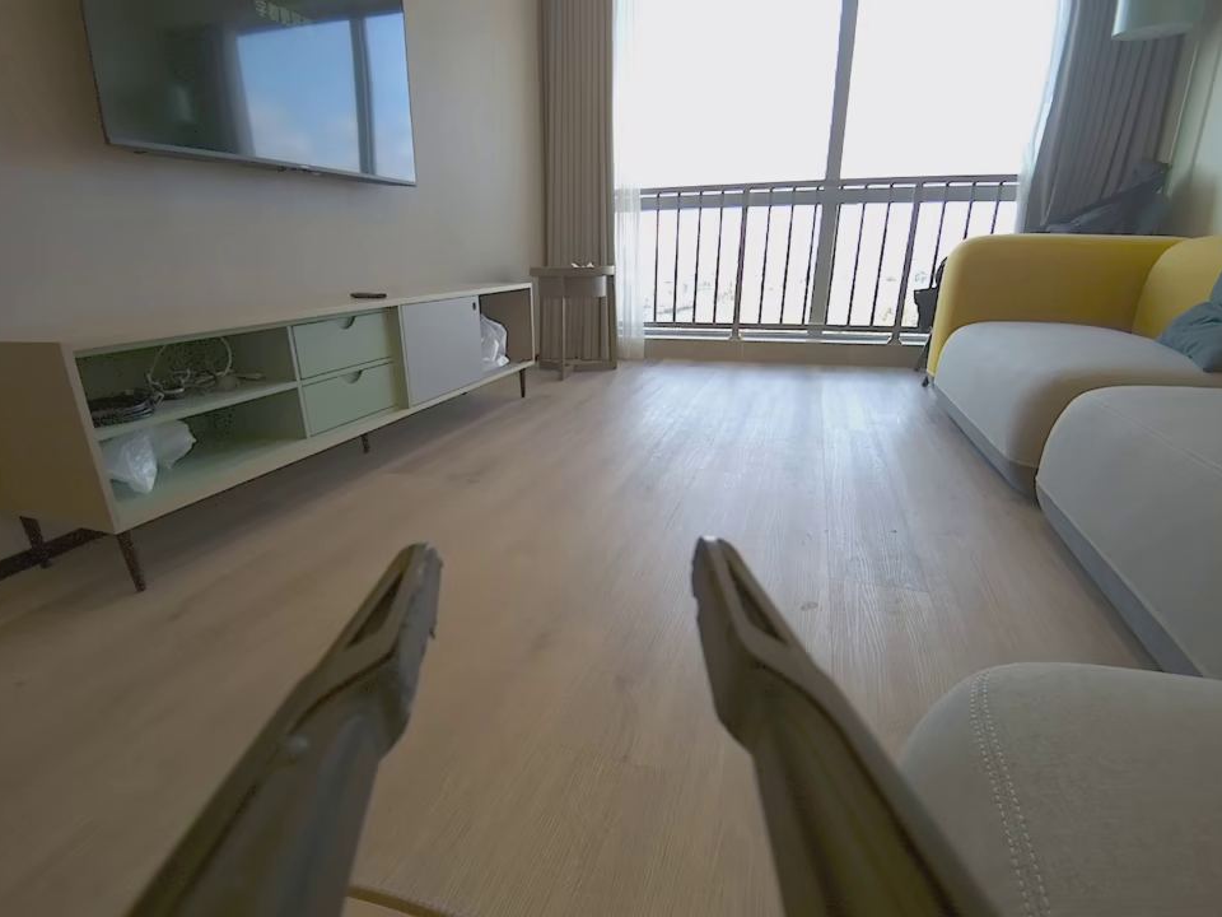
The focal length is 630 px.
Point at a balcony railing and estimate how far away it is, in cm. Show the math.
Pixel: (728, 233)
Opposite edges: (826, 190), (831, 330)
Size in the image = √((831 − 826)² + (330 − 190)²) = 140 px
Real size ≈ 73.8 cm
Distance from the camera = focal length × real size / size in the image = 630 × 73.8 / 140 = 332.1 cm
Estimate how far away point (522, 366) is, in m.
2.743
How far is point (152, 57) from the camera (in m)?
1.433
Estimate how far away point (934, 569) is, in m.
1.253
